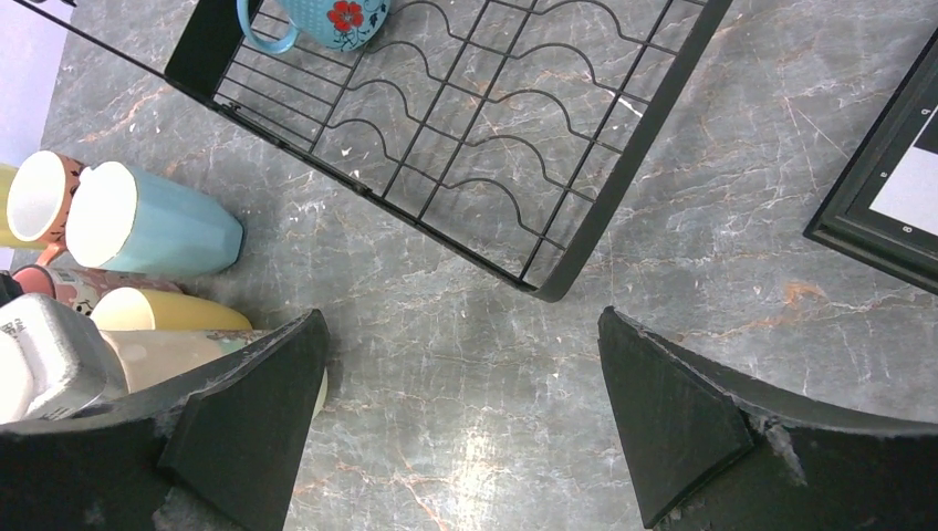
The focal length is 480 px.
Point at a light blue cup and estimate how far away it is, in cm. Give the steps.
Position in the image: (147, 226)
Opposite edges: (149, 274), (161, 178)
Apparent size = sqrt((161 - 149)^2 + (274 - 178)^2) = 97 px
Actual size: about 7.7 cm
Depth = focal length * actual size / apparent size = 480 * 7.7 / 97 = 38.1 cm
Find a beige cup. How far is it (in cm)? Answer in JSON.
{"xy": [132, 309], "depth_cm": 35.0}
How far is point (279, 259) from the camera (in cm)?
43.1
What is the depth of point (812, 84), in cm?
28.8
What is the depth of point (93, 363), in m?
0.16
